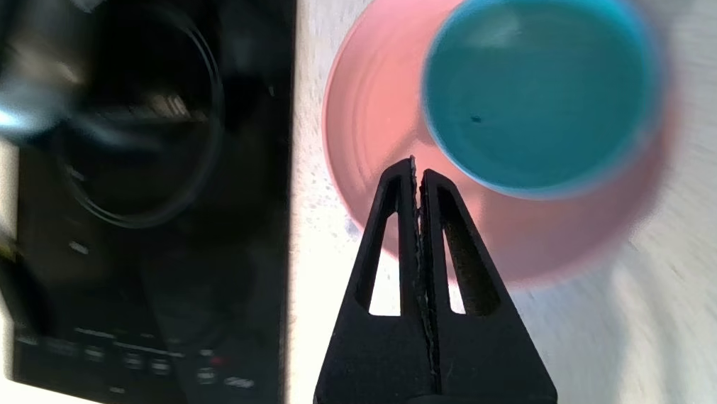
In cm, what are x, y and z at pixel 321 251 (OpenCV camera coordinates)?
(-2.3, 3.3, 31.1)

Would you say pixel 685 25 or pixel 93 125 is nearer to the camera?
pixel 685 25

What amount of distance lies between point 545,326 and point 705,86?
0.15 meters

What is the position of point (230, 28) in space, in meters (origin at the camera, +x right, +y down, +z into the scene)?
(-0.087, -0.119, 0.321)

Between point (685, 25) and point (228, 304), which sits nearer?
point (685, 25)

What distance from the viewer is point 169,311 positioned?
35.5cm

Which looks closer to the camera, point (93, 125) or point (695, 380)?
point (695, 380)

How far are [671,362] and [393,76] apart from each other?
216mm

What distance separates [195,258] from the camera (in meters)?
0.35

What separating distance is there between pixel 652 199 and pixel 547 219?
5.3 cm

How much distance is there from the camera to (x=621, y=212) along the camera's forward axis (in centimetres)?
24.4

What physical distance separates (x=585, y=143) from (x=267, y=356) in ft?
0.81

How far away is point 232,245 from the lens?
334 mm

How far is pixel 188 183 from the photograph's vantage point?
0.34 m

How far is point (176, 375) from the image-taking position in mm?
354

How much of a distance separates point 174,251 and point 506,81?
26.2 cm

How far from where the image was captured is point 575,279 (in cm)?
25.5

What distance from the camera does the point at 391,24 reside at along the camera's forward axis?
255mm

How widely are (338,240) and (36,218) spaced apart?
280 millimetres

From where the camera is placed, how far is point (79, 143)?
37.9cm

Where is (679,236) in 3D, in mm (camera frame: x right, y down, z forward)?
(170, 18, 239)
